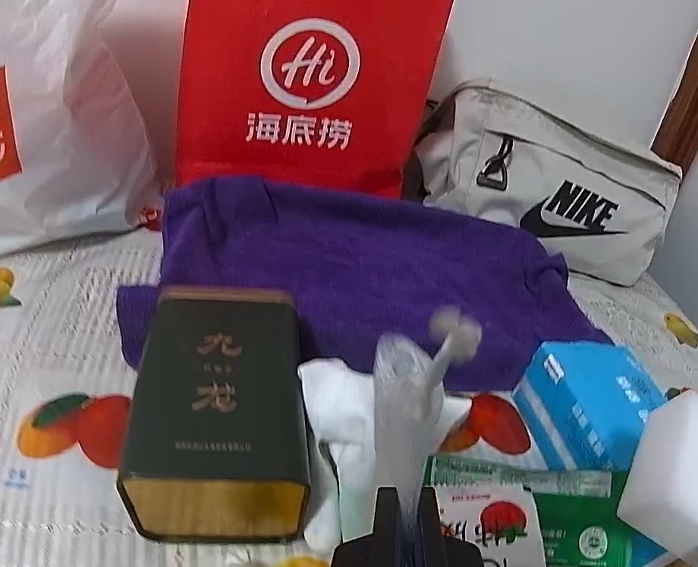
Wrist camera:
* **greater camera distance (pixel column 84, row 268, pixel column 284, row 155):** Pixel column 284, row 155.
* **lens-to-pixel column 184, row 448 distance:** 16.5 cm.
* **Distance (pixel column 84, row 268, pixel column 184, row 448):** 25.1 cm.
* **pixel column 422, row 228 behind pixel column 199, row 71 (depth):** 9.7 cm.
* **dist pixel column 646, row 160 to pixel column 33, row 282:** 65.8 cm.
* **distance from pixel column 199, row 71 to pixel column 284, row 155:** 11.7 cm.
